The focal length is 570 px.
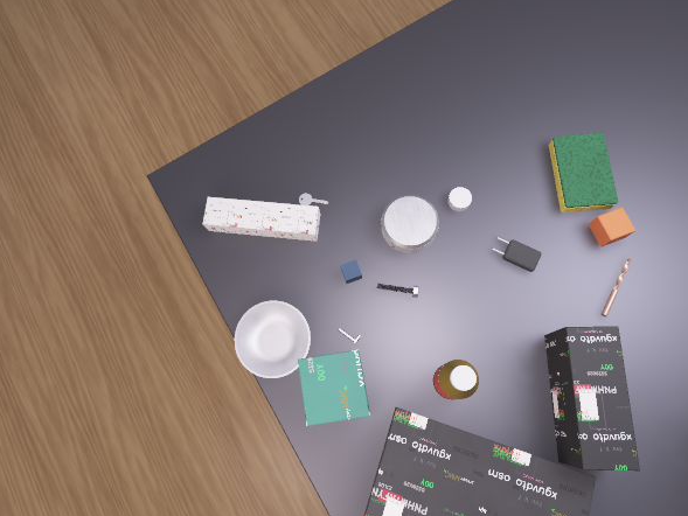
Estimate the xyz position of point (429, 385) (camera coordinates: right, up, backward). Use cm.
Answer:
(12.1, -18.2, -82.8)

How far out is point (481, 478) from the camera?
0.752 m

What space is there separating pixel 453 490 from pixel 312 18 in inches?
61.72

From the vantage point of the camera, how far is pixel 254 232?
2.886 feet

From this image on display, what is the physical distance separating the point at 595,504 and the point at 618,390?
0.172m

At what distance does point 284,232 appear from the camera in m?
0.860

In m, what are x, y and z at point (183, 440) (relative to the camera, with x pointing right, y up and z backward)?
(-0.434, -0.494, -1.537)

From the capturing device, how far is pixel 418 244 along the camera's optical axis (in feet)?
2.768

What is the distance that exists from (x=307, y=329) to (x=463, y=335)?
22.6 cm

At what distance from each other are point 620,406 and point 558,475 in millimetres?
118

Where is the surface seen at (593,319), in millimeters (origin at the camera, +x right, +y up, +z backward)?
(357, -87, -841)

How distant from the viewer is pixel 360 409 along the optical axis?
0.628 meters

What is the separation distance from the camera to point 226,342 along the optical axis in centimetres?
159.7

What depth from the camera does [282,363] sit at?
83.7 cm

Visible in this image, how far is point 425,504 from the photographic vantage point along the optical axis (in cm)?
74.7

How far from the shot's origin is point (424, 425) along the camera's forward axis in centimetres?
77.1
